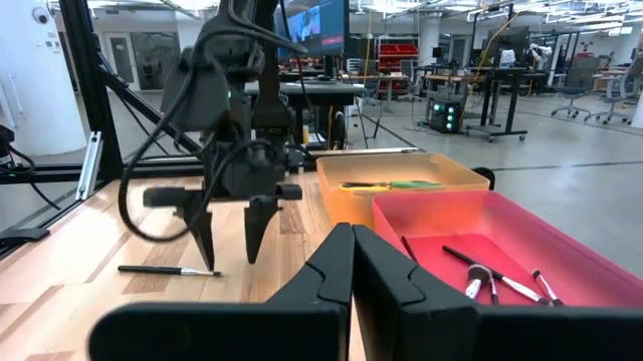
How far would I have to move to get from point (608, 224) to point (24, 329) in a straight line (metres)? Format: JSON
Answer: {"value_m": 2.94}
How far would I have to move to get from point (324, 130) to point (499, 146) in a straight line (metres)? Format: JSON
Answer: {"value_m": 3.25}
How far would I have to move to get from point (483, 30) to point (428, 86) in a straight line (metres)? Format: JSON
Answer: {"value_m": 1.09}
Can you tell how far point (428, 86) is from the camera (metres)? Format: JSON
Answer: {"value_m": 5.15}
